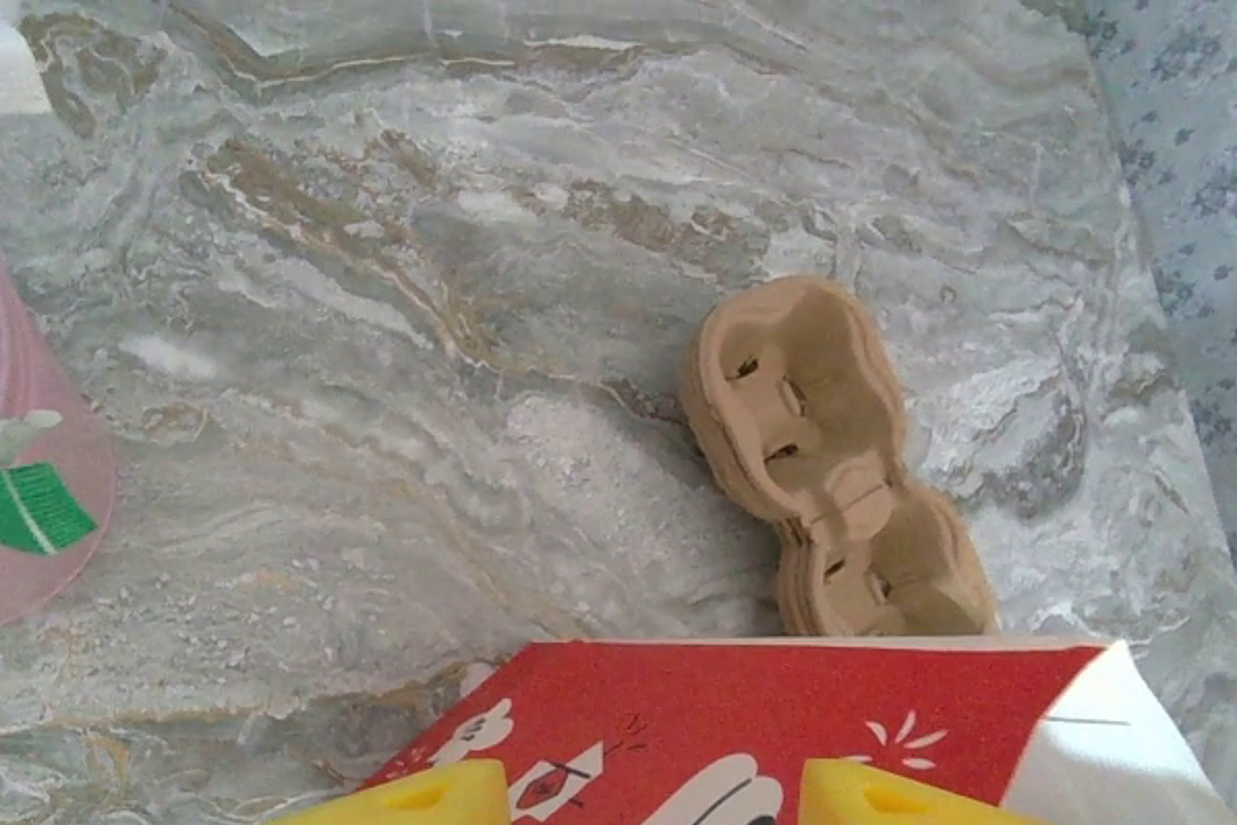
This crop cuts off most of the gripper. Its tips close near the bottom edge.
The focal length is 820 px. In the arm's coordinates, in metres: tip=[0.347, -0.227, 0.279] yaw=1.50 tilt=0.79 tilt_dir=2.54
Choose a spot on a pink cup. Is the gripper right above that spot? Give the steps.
Pink cup: at (13, 581)
Spot straight below the gripper: (353, 711)
Offset right in the picture ≈ -0.112 m
Offset up in the picture ≈ 0.043 m
Picture right, in the arm's axes = (cos(yaw), sin(yaw)) = (cos(1.50), sin(1.50)) = (0.071, 0.997)
Picture up, in the arm's axes = (-sin(yaw), cos(yaw)) = (-0.997, 0.071)
Move = offset right × picture right + offset up × picture up = -0.112 × (0.071, 0.997) + 0.043 × (-0.997, 0.071) = (-0.051, -0.109) m
Target = tip + move = (0.347, -0.227) + (-0.051, -0.109) = (0.296, -0.336) m
Length of the move = √((-0.051)² + (-0.109)²) = 0.120 m
Lined up (within 0.02 m)? 0.120 ≥ 0.02, so no
